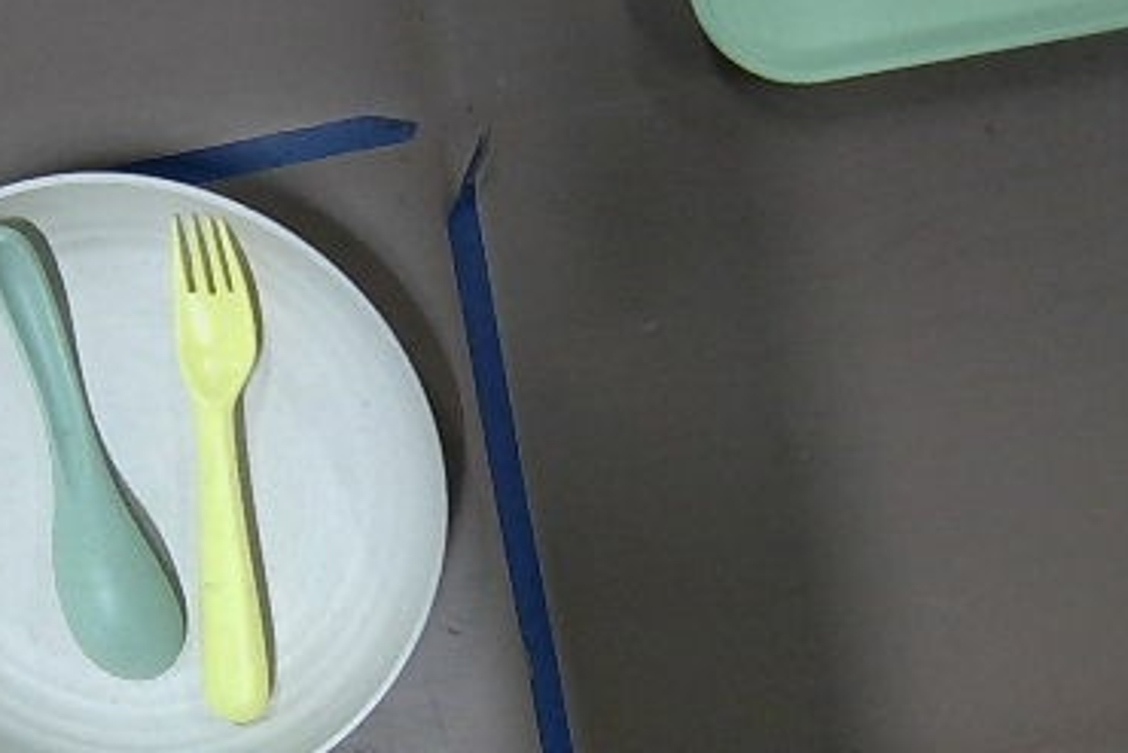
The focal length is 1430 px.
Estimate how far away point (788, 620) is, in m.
0.46
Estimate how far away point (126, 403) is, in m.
0.45
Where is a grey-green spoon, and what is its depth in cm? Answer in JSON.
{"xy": [83, 489], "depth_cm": 44.5}
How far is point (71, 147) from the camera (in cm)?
43.4
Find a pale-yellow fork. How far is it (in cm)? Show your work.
Position in the image: (224, 489)
Endpoints: (209, 218), (250, 720)
Apparent span = √((250 − 209)² + (720 − 218)²) = 504 px
True span ≈ 15.9 cm
Depth = focal length × true span / apparent span = 1430 × 15.9 / 504 = 45.1 cm
